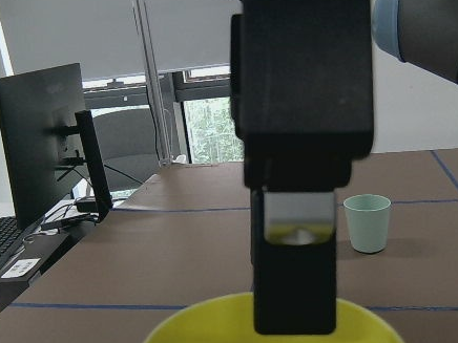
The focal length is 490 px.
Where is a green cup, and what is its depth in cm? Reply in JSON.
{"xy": [368, 211], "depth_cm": 80.9}
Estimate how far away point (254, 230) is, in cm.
13.7
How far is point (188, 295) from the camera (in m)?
0.767
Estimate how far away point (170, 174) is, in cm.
141.1
